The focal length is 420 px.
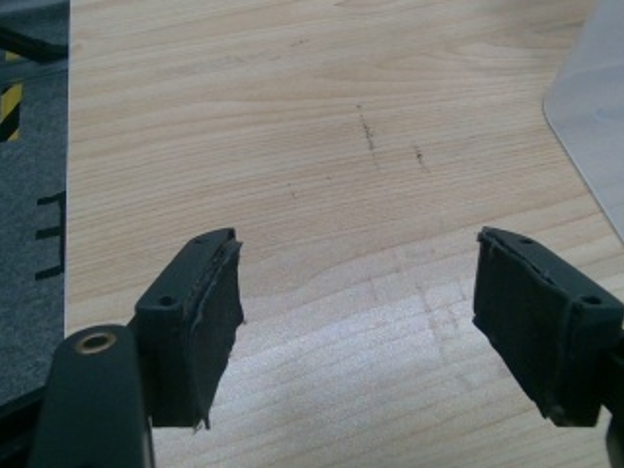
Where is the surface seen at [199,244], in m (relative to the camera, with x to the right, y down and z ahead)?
(-0.025, 0.002, 0.093)

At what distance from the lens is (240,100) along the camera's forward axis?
0.737ft

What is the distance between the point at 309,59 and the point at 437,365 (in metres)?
0.173

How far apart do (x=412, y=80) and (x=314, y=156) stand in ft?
0.234

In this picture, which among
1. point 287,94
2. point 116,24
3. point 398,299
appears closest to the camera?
point 398,299

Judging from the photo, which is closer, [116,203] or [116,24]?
[116,203]

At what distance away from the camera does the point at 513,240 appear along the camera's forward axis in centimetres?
9.3

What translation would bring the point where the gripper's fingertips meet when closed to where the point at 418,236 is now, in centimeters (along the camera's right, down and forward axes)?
(3.6, -0.5, 7.3)

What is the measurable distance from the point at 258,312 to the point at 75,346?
110 millimetres

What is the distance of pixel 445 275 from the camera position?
177mm

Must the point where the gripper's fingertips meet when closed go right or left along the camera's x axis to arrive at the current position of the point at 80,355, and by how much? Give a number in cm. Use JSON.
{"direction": "left", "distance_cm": 4.6}

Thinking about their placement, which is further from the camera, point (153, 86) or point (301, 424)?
point (153, 86)

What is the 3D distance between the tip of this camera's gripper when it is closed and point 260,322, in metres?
0.074

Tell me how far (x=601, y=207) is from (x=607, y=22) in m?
0.076

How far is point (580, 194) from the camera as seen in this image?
19.1cm

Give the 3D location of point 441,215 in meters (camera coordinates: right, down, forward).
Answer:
(0.058, -0.008, 0.190)

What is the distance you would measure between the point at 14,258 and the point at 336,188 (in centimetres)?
90.8

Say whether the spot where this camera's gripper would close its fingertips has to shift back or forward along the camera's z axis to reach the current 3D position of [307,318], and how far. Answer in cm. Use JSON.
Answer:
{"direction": "forward", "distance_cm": 6.0}

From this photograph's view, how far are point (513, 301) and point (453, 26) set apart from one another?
20.9 cm

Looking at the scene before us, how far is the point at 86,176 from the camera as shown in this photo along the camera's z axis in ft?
0.681

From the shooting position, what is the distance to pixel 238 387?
0.531 ft

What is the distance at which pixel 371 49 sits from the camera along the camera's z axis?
0.777 ft

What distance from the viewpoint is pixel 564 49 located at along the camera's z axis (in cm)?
23.0

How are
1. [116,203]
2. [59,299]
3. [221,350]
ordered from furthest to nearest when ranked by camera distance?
[59,299], [116,203], [221,350]

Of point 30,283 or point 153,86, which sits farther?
point 30,283

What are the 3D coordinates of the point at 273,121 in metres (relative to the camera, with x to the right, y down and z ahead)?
(-0.020, -0.058, 0.218)

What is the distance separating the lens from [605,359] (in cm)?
7.0
